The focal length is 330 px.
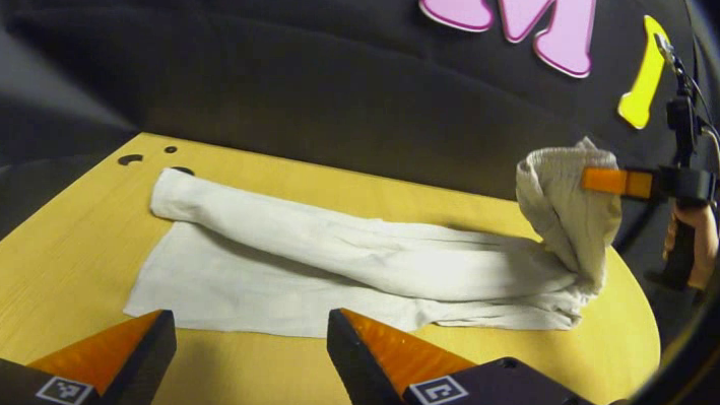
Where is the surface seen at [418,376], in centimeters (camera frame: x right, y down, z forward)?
(2.6, 6.7, 9.7)

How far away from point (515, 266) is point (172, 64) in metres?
0.607

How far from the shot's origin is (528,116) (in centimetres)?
52.0

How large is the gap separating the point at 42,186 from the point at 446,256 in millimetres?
705

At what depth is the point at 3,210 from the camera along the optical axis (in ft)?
1.083

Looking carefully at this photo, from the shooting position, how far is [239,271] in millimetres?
314

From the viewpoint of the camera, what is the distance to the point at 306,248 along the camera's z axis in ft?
1.172

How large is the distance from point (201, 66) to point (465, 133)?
45.6 centimetres

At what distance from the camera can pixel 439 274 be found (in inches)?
15.25

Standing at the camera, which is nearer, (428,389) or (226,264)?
(428,389)

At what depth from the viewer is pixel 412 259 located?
0.384 meters

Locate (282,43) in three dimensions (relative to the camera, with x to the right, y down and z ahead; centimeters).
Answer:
(-9.4, -25.0, 39.1)

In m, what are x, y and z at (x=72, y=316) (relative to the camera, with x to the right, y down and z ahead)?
(-0.233, 0.127, 0.184)

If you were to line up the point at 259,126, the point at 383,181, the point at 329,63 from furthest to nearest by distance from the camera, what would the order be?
the point at 383,181
the point at 259,126
the point at 329,63

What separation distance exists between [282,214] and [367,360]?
0.981ft

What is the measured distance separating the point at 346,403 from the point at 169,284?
20.7cm

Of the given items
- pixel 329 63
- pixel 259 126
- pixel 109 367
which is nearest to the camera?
pixel 109 367

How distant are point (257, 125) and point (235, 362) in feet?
1.409

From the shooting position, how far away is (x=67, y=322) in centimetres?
17.6

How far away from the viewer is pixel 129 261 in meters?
0.270

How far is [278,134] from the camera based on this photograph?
536 millimetres

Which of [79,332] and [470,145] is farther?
[470,145]

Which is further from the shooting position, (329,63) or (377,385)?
(329,63)
